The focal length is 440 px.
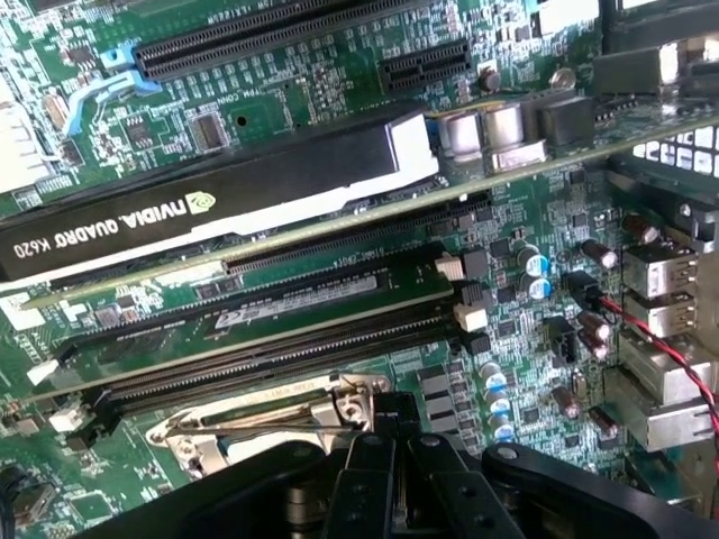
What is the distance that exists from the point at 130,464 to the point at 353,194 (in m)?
0.177

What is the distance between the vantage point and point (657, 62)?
97mm

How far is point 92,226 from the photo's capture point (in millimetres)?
75

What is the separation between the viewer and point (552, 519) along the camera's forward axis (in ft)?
0.294

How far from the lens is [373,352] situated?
16.6 cm

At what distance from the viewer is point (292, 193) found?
0.244ft

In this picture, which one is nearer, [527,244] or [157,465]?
[527,244]

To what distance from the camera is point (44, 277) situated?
78mm

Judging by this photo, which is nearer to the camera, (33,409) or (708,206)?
(708,206)

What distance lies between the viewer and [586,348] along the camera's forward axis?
169mm

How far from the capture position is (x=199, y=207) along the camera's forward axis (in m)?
0.075

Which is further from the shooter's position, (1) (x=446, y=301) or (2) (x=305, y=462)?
(1) (x=446, y=301)

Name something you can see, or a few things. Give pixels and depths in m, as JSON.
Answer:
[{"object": "processor socket", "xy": [271, 410], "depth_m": 0.177}, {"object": "memory stick", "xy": [282, 304], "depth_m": 0.143}]

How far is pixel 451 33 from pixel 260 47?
56mm

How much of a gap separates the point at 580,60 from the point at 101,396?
0.661 feet

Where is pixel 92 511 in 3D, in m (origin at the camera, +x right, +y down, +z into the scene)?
(-0.121, 0.108, 0.199)

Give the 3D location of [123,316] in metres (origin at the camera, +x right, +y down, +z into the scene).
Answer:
(-0.086, 0.015, 0.160)

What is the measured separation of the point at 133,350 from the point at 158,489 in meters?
0.089
